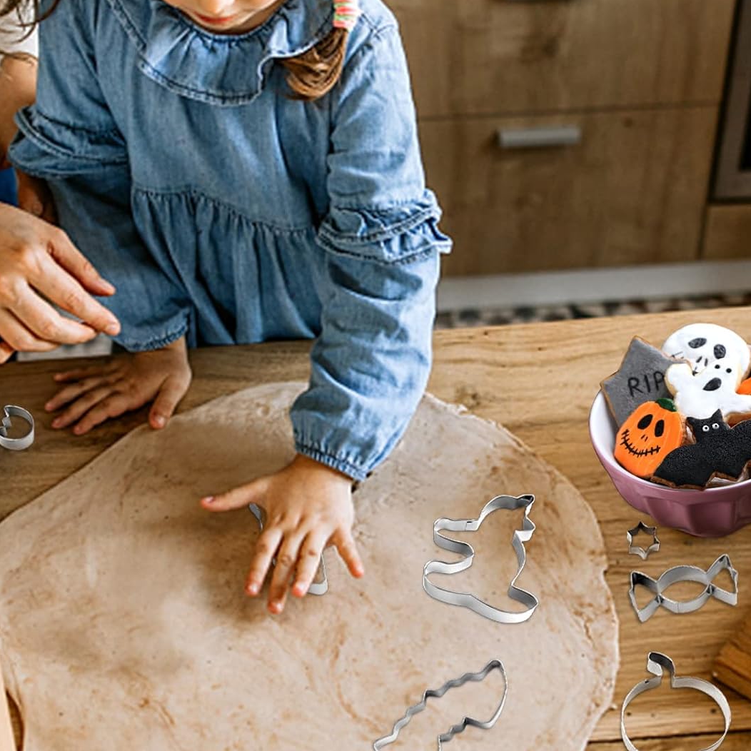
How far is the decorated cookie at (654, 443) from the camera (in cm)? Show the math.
Edge pixels: (676, 408), (621, 466)
Physical span across the line of sight ≈ 5.8 cm
Apparent span = √((676 − 621)² + (466 − 408)²) = 80 px
Focal length ≈ 1260 px
Distance from the camera = focal length × physical span / apparent span = 1260 × 5.8 / 80 = 91.3 cm
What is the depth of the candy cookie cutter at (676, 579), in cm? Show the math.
Edge pixels: (628, 598), (738, 577)
Physical span across the line of sight ≈ 7.9 cm
Apparent span = √((738 − 628)² + (598 − 577)²) = 112 px
Distance from the camera = focal length × physical span / apparent span = 1260 × 7.9 / 112 = 88.9 cm
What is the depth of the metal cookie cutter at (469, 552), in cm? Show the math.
Edge pixels: (502, 494), (502, 623)
Physical span across the line of sight ≈ 9.5 cm
Apparent span = 623 − 494 = 129 px
Distance from the camera = focal length × physical span / apparent span = 1260 × 9.5 / 129 = 92.8 cm
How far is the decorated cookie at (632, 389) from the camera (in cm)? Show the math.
Edge pixels: (666, 355), (615, 430)
Physical span across the line of sight ≈ 7.0 cm
Apparent span = √((666 − 615)² + (430 − 355)²) = 91 px
Distance from the camera = focal length × physical span / apparent span = 1260 × 7.0 / 91 = 96.9 cm
